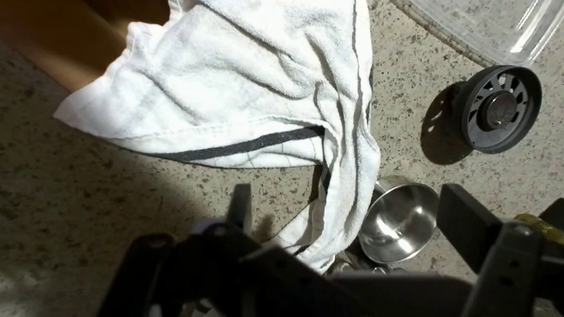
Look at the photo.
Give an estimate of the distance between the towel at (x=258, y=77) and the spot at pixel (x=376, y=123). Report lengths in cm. Around 15.4 centimeters.
